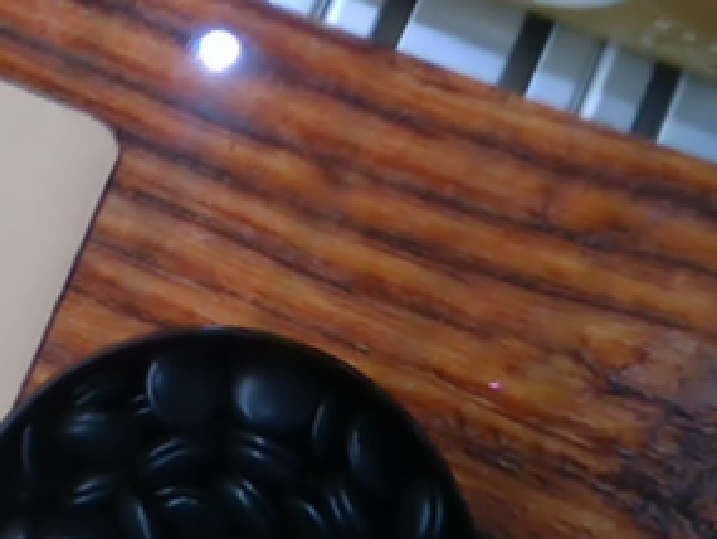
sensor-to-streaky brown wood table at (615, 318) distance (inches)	13.0
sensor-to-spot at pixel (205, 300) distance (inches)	12.3
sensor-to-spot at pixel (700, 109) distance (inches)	13.7
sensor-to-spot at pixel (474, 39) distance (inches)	13.4
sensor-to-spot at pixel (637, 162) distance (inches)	13.3
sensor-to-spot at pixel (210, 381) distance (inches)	10.6
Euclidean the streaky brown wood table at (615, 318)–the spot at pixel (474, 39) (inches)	3.5
